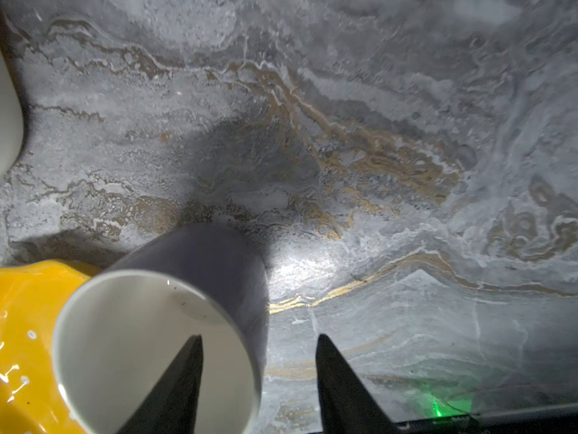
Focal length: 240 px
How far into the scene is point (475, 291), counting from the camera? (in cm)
That's 17.7cm.
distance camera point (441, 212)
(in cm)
I'd say 16.5cm.
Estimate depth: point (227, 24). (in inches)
I'd say 5.4in.
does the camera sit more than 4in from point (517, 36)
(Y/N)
Y.
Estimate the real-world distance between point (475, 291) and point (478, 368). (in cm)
About 5.5cm, straight-line.
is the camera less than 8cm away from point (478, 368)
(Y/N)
N.
